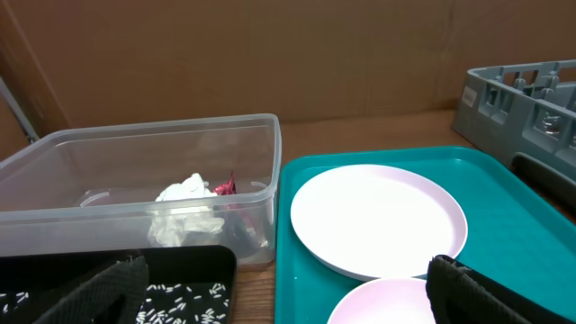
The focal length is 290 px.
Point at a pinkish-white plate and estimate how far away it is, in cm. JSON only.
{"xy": [379, 220], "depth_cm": 33.8}
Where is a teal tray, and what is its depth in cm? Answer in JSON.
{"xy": [518, 251], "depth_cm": 28.9}
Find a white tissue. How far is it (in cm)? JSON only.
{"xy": [176, 221], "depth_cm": 25.2}
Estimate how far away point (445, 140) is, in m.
0.505
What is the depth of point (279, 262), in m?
0.283
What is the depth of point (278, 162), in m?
0.290
